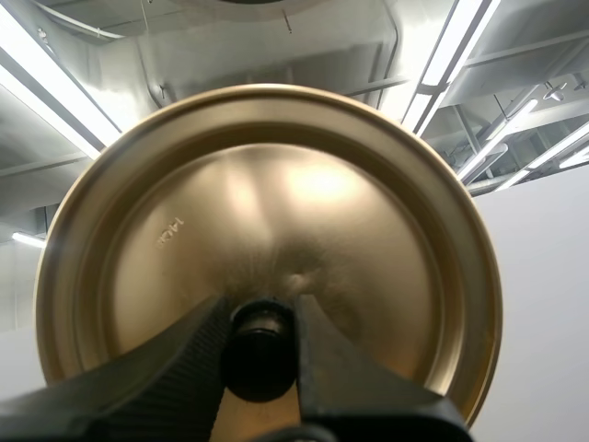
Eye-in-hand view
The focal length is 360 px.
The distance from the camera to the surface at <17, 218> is 3.14 m.
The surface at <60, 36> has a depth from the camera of 1.74 m.
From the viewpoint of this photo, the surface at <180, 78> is 1.84 m away.
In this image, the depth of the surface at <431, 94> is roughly 2.12 m.
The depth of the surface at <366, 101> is 2.25 m.
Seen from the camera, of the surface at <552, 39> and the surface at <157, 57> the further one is the surface at <552, 39>.
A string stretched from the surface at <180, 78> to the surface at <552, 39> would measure 2.21 m.
